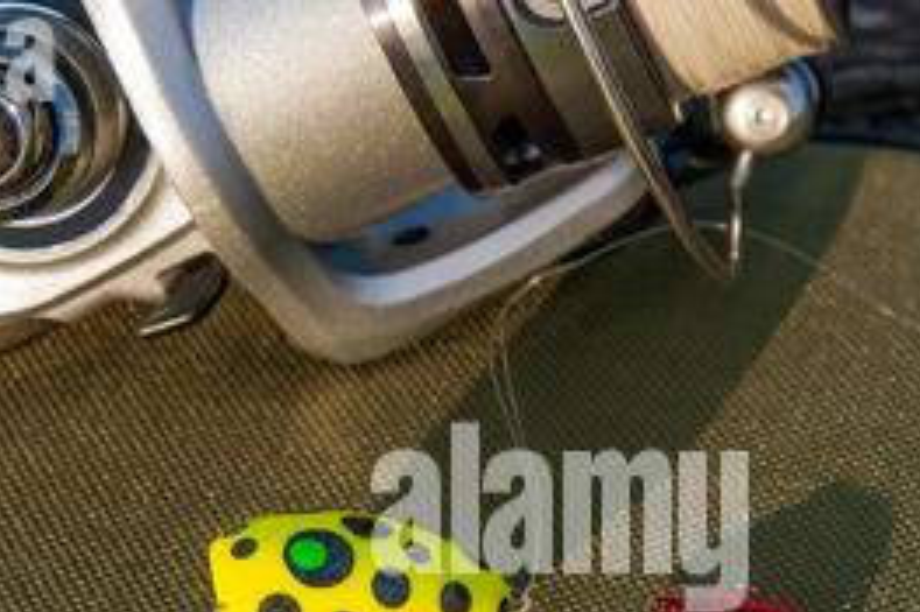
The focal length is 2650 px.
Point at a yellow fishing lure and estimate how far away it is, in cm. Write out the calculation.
Pixel: (348, 603)
Edge pixels: (218, 603), (508, 606)
Span in the image = sqrt((508 - 218)^2 + (606 - 603)^2) = 290 px
True span ≈ 3.2 cm
Distance = focal length * true span / span in the image = 2650 * 3.2 / 290 = 29.2 cm
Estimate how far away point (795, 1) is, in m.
0.299
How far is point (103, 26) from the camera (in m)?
0.299
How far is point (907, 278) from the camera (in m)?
0.355
